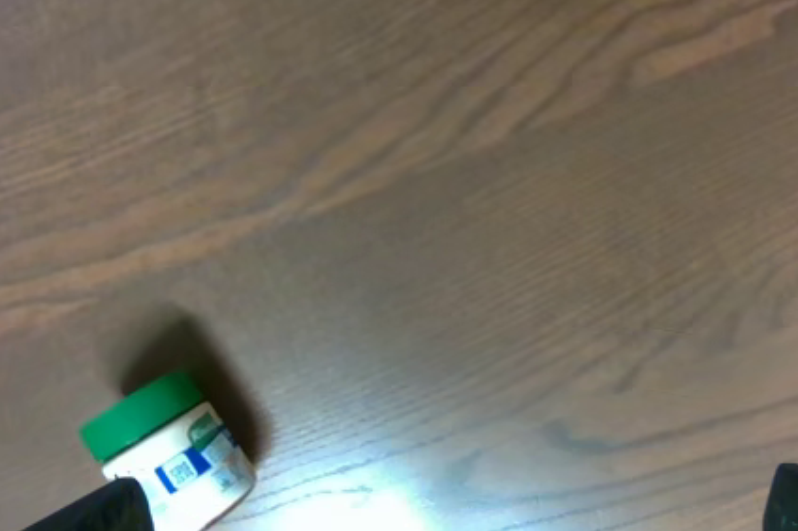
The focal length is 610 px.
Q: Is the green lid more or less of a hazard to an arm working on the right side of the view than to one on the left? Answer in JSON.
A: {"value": "less"}
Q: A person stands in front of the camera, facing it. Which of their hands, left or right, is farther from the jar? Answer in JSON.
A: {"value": "left"}
